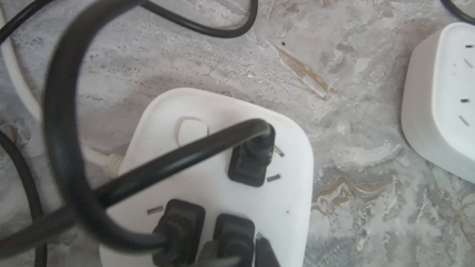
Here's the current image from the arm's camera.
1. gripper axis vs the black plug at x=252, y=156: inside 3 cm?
Yes
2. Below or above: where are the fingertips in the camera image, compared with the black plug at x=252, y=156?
Below
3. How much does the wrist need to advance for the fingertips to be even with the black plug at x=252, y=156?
Around 3.5 cm
